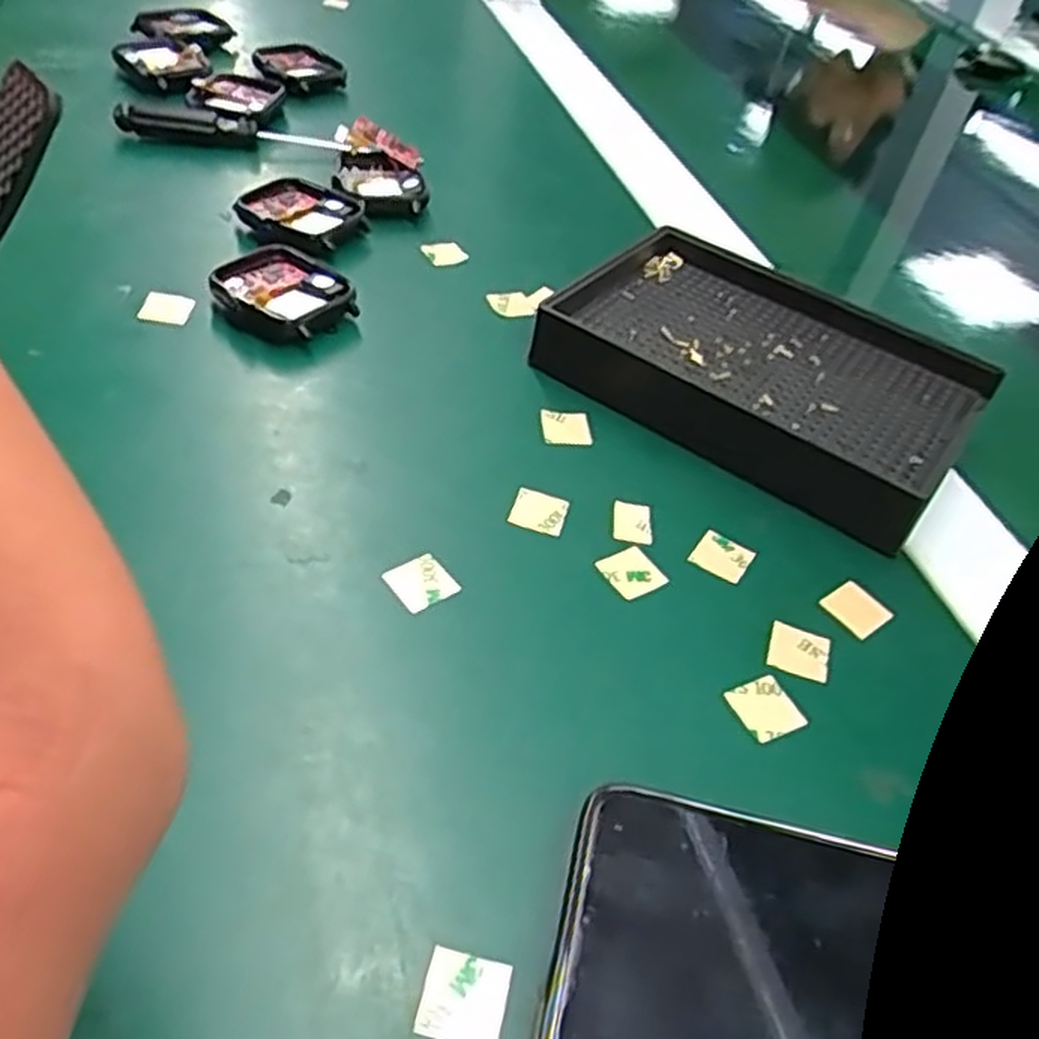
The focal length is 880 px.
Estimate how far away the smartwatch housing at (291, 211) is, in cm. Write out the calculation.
Endpoints: (237, 198), (366, 230)
True span ≈ 5.3 cm
Span in pixels = √((366 - 237)² + (230 - 198)²) = 133 px
Depth = focal length · true span / span in pixels = 880 · 5.3 / 133 = 35.1 cm
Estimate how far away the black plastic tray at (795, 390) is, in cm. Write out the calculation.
Endpoints: (563, 289), (939, 487)
True span ≈ 14.7 cm
Span in pixels = √((939 - 563)² + (487 - 289)²) = 425 px
Depth = focal length · true span / span in pixels = 880 · 14.7 / 425 = 30.4 cm
